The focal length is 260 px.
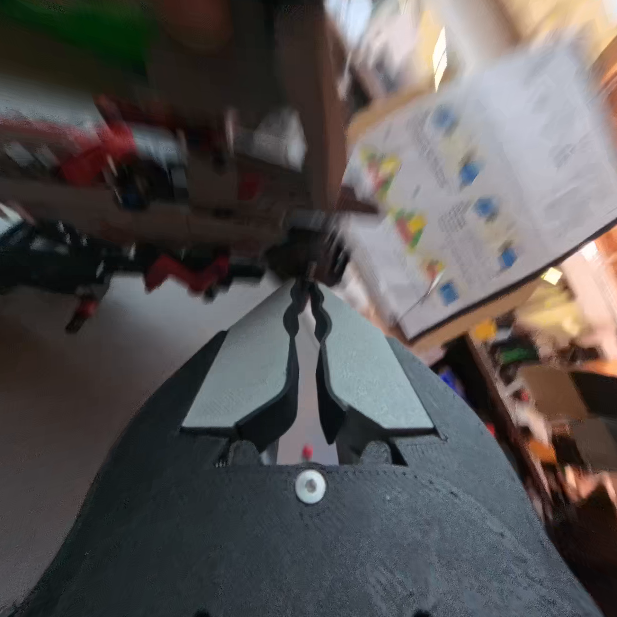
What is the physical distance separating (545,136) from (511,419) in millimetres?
1714

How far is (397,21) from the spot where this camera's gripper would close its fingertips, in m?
4.45

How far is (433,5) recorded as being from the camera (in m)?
4.66

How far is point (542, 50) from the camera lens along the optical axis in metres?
0.36

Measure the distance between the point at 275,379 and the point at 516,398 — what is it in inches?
88.92

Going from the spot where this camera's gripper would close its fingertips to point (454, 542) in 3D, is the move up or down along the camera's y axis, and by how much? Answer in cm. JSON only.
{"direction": "down", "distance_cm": 5.3}

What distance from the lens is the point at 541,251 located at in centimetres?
36.3

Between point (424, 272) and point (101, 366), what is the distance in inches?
14.35

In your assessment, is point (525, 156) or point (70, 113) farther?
point (525, 156)

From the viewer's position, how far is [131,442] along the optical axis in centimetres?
6.1

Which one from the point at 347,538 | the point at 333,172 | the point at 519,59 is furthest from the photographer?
the point at 519,59

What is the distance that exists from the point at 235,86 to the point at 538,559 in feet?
0.42

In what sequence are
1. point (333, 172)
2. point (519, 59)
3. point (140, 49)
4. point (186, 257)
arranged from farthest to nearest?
point (519, 59) > point (140, 49) > point (186, 257) > point (333, 172)

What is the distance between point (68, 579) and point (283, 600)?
0.115 feet

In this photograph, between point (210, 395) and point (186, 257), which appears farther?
point (186, 257)

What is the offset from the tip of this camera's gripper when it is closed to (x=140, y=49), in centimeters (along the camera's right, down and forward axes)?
(-15.8, -23.1, 9.2)

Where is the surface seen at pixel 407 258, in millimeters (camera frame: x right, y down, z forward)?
(138, -70, 360)

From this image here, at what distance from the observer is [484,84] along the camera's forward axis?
34.0cm

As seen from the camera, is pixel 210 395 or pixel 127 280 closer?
pixel 210 395

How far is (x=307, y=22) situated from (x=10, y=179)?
0.376 feet

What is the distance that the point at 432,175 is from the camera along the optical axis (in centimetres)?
34.9

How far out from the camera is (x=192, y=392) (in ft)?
0.24

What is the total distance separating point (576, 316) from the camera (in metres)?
4.90

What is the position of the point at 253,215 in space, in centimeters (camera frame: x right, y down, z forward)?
(-2.4, -4.1, 11.4)

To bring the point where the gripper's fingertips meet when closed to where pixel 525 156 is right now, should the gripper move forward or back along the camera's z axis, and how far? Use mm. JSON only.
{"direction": "forward", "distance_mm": 202}

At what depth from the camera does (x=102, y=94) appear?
216 mm

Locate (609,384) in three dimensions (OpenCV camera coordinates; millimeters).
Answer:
(1479, 374, 1274)
